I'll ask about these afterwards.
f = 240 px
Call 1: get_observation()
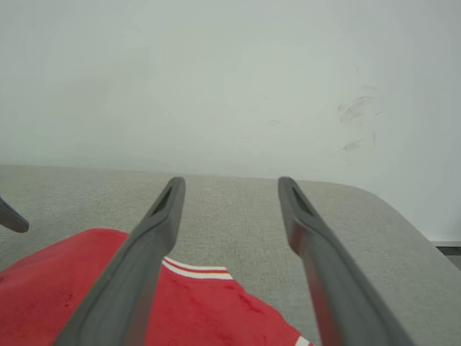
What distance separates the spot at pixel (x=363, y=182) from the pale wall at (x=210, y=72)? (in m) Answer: 0.503
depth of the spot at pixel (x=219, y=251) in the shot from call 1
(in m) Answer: 0.264
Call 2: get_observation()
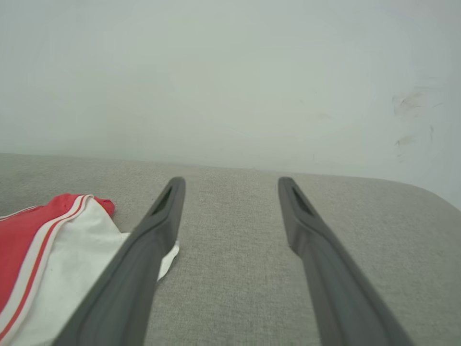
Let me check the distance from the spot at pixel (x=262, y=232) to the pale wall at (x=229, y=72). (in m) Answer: 0.384
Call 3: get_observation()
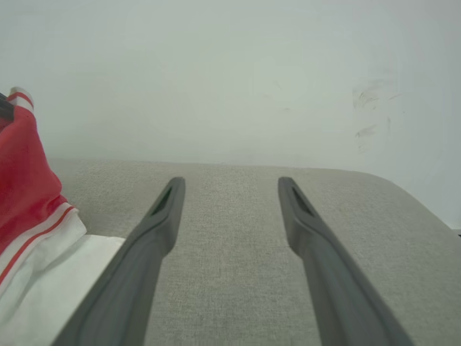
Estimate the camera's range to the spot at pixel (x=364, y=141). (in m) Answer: 0.589
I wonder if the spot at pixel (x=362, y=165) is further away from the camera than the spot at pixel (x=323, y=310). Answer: Yes.
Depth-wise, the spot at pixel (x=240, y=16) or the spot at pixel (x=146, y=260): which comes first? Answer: spot at pixel (x=146, y=260)
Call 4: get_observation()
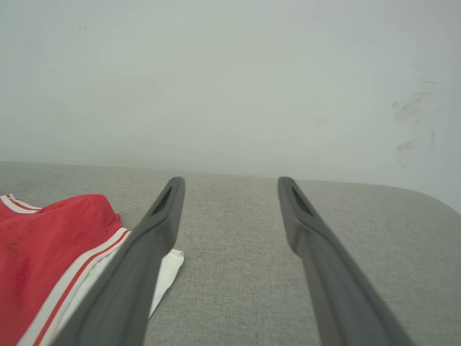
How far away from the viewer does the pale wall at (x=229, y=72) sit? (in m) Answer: 0.515
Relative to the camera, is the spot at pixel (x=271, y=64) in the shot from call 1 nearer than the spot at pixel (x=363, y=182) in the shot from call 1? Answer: Yes.
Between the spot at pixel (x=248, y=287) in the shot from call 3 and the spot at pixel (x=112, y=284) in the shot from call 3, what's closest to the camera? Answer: spot at pixel (x=112, y=284) in the shot from call 3
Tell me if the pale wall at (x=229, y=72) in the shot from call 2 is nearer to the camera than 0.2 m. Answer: No.
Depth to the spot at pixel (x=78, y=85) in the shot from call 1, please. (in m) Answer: 0.524
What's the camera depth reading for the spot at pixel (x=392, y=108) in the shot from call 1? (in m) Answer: 0.561
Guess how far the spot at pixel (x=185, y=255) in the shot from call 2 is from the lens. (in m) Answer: 0.233
